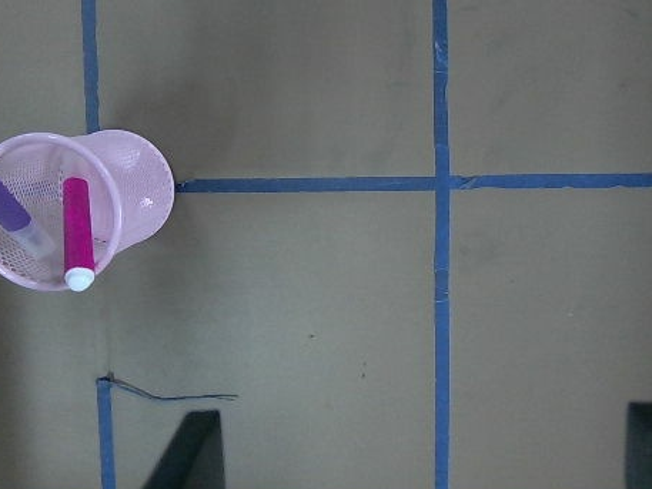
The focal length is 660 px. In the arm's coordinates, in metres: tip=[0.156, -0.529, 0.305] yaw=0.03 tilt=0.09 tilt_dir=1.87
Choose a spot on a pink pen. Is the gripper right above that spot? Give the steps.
Pink pen: at (77, 221)
Spot straight below the gripper: (400, 253)
Gap right in the picture ≈ -0.188 m
Gap up in the picture ≈ 0.035 m
Picture right, in the arm's axes = (cos(yaw), sin(yaw)) = (cos(0.03), sin(0.03)) = (1.000, 0.030)
Picture up, in the arm's axes = (-sin(yaw), cos(yaw)) = (-0.030, 1.000)
Move = gap right × picture right + gap up × picture up = -0.188 × (1.000, 0.030) + 0.035 × (-0.030, 1.000) = (-0.189, 0.029) m
Target = tip + move = (0.156, -0.529) + (-0.189, 0.029) = (-0.033, -0.500) m
Length of the move = √((-0.189)² + 0.029²) = 0.191 m
Lined up (within 0.02 m)? 0.191 ≥ 0.02, so no
